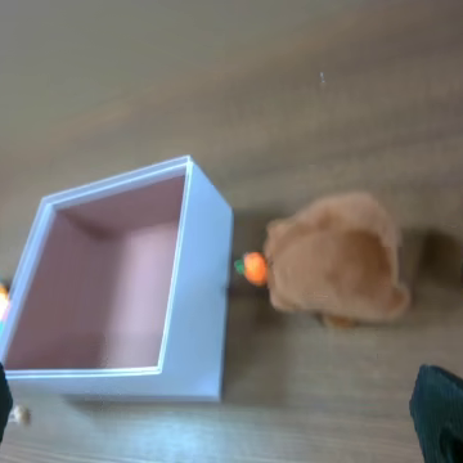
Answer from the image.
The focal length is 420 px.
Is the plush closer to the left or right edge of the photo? right
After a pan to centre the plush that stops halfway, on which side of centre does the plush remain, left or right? right
